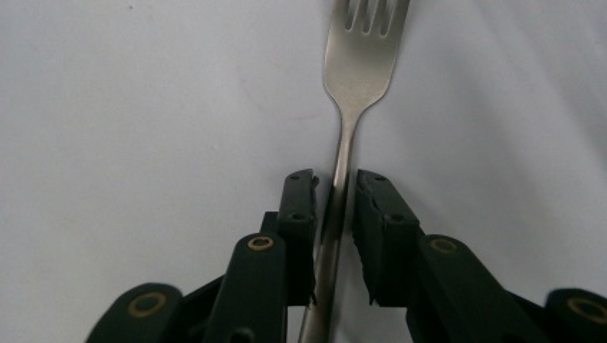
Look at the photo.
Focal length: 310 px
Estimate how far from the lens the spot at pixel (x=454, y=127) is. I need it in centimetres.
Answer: 10.6 cm.
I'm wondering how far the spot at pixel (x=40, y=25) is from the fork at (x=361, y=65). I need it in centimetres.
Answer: 11.2 cm.
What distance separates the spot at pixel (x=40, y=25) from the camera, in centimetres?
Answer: 10.8 cm.
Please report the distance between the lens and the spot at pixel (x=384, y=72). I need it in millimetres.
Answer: 104 mm.
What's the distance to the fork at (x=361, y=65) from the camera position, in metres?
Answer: 0.104 m.
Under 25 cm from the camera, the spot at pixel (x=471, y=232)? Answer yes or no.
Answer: Yes.
